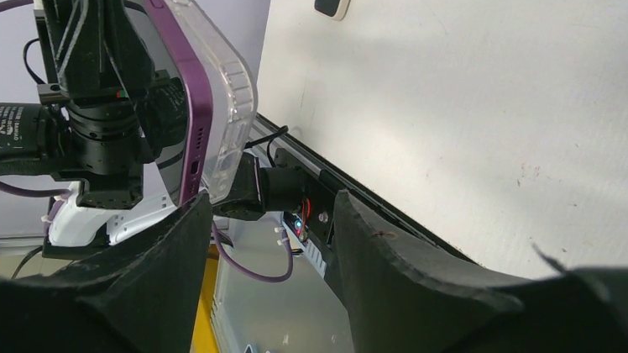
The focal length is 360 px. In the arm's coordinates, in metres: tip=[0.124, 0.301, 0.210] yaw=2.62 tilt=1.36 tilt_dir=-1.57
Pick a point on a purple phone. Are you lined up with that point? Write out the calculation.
Purple phone: at (171, 38)
Going straight down, the gripper lands at: (560, 199)
Error right in the image ≈ 0.028 m (measured in the arm's xy plane; from this camera angle, the point appears left of the landing spot)
Error up in the image ≈ 0.048 m
Image right, in the arm's axes = (cos(yaw), sin(yaw)) = (cos(2.62), sin(2.62)) = (-0.867, 0.498)
Image up, in the arm's axes = (-sin(yaw), cos(yaw)) = (-0.498, -0.867)
Move = error right · image right + error up · image up = 0.028 · (-0.867, 0.498) + 0.048 · (-0.498, -0.867) = (-0.048, -0.028) m
Goal = tip + move = (0.124, 0.301) + (-0.048, -0.028) = (0.076, 0.273) m
Distance to move = √((-0.048)² + (-0.028)²) = 0.056 m
Lined up (within 0.02 m)? 0.056 ≥ 0.02, so no
